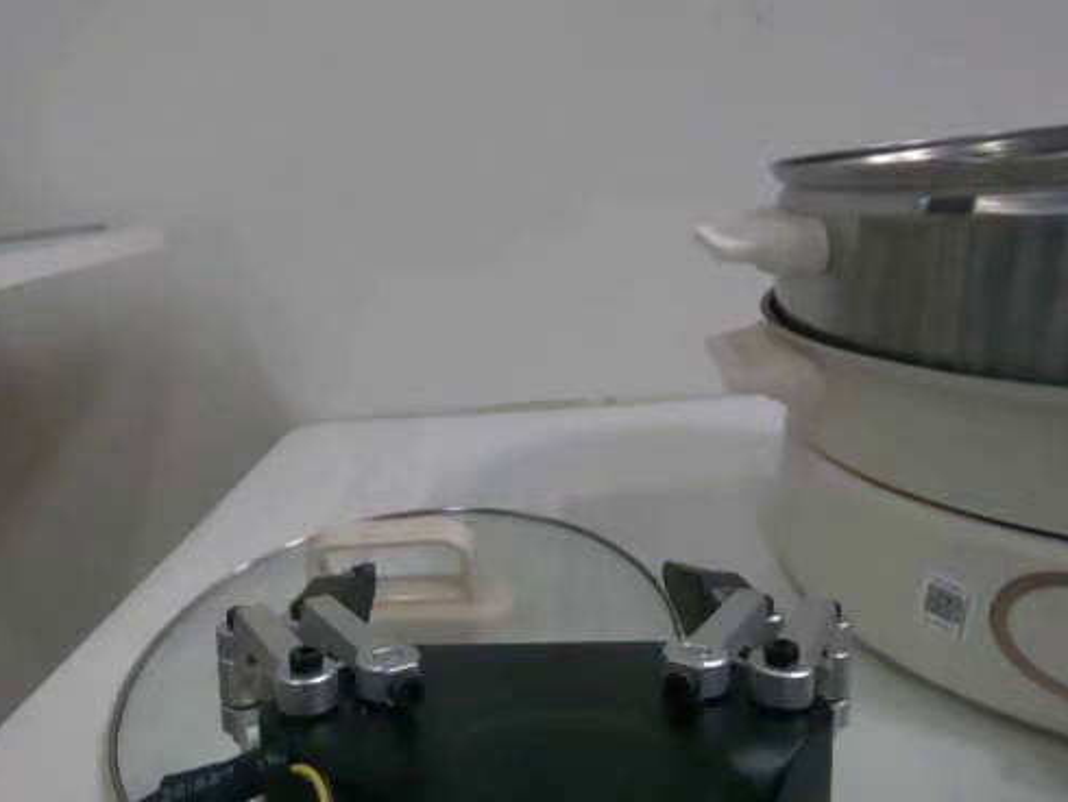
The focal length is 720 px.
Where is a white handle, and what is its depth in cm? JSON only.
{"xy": [774, 240], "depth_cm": 30.2}
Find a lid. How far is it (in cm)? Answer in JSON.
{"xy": [591, 593], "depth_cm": 39.9}
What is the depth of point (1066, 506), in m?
0.241
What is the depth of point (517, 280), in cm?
66.6
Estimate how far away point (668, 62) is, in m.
0.592
